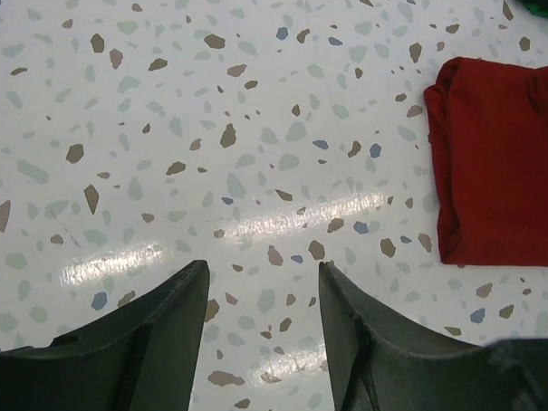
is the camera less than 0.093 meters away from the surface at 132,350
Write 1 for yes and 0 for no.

1

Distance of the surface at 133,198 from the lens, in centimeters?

32.3 centimeters

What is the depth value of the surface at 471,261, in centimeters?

33.3 centimeters

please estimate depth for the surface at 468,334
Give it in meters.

0.336 meters

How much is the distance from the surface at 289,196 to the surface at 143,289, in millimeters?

156 millimeters

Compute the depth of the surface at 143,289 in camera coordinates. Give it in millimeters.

310 millimeters

